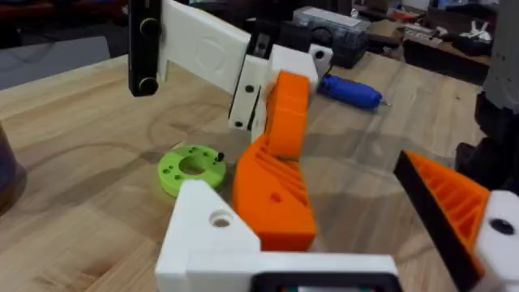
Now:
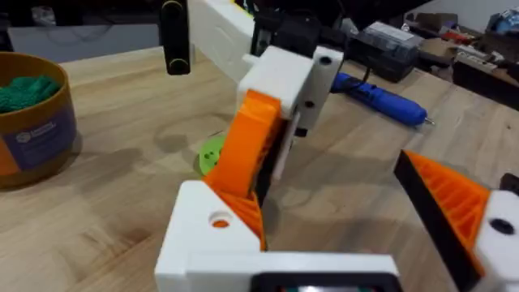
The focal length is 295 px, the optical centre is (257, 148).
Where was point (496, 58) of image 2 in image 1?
[441, 33]
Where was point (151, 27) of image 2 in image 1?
[97, 40]
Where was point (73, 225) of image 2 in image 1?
[23, 269]
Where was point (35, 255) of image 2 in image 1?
out of view
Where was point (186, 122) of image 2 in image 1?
[141, 138]
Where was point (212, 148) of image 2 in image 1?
[171, 162]
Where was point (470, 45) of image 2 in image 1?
[416, 23]
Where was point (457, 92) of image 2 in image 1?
[408, 71]
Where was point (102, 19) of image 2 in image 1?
[43, 36]
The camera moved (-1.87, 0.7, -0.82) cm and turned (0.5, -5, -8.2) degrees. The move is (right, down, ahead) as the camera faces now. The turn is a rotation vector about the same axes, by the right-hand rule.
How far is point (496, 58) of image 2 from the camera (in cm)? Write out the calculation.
Same point in image 1: (441, 33)
Lens distortion: small
Without the rotation = (441, 33) rotated by (-0.5, 5, 8.2) degrees = (494, 60)
Shift in x = 494 − 496 = -2 px, too small to triangulate
Depth by eye ≈ 147.0 cm
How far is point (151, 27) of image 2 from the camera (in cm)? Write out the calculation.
Same point in image 1: (97, 40)
Lens distortion: small
Without the rotation = (97, 40) rotated by (-0.5, 5, 8.2) degrees = (145, 28)
Shift in x = 145 − 151 = -6 px, too small to triangulate
Depth by eye ≈ 158.8 cm
